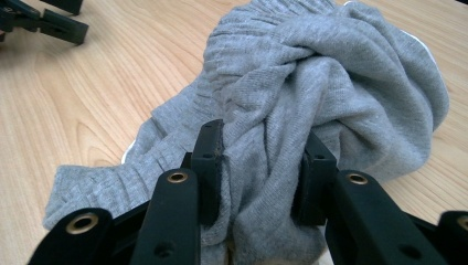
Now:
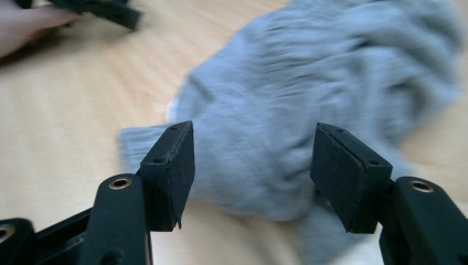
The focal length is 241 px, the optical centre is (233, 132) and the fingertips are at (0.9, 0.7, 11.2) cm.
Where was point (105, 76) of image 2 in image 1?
[36, 99]
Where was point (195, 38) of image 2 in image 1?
[143, 56]
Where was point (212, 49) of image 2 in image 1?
[157, 71]
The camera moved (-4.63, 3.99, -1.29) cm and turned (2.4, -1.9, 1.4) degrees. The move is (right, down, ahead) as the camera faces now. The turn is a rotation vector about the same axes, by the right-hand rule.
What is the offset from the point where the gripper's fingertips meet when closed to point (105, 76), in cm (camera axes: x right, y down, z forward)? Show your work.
In image 1: (36, 99)
Lens distortion: small
Corrected for the turn = (36, 99) rotated by (-2.4, 1.9, -1.4) degrees = (49, 115)
Shift in x = 49 - 105 = -56 px
Pixels from centre = 49 - 233 = -184 px
Depth = (focal length · move right - pixels from centre · move ahead) / shift = (241 · (-4.63) - (-184) · (-1.29)) / (-56) = (-1115.83 - 237.36) / (-56) = -1353.19 / (-56) = 24.2 cm
Right of the camera = (x - centre x) · depth / focal length = (105 - 233) · 24.2 / 241 = -12.9 cm
Down from the camera = (y - centre y) · depth / focal length = (76 - 132) · 24.2 / 241 = -5.6 cm
From the fingertips = (right, down, depth) - fingertips = (-12.9, -5.6, 24.2) - (0.9, 0.7, 11.2) = (-13.8, -6.3, 13.0) cm
Between the fingers? no
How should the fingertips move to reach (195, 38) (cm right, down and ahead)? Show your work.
In image 1: (143, 56)
Lens distortion: small
Corrected for the turn = (143, 56) rotated by (-2.4, 1.9, -1.4) degrees = (151, 70)
Shift in x = 151 - 195 = -44 px
Pixels from centre = 151 - 233 = -82 px
Depth = (focal length · move right - pixels from centre · move ahead) / shift = (241 · (-4.63) - (-82) · (-1.29)) / (-44) = (-1115.83 - 105.78) / (-44) = -1221.61 / (-44) = 27.8 cm
Right of the camera = (x - centre x) · depth / focal length = (195 - 233) · 27.8 / 241 = -4.4 cm
Down from the camera = (y - centre y) · depth / focal length = (38 - 132) · 27.8 / 241 = -10.8 cm
From the fingertips = (right, down, depth) - fingertips = (-4.4, -10.8, 27.8) - (0.9, 0.7, 11.2) = (-5.3, -11.5, 16.6) cm
Between the fingers? no
